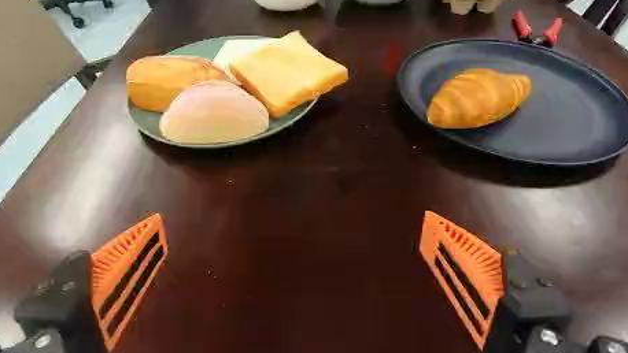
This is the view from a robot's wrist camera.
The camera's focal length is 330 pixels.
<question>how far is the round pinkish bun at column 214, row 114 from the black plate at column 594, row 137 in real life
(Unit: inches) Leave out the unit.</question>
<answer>15.8</answer>
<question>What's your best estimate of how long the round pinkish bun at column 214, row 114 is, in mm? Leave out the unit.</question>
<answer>105</answer>
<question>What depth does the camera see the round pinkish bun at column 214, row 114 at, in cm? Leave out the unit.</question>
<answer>33.1</answer>
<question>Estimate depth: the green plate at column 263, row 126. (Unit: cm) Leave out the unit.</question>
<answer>35.7</answer>
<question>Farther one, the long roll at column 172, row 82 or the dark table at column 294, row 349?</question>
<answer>long roll</answer>
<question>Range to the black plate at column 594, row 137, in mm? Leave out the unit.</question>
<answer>340</answer>
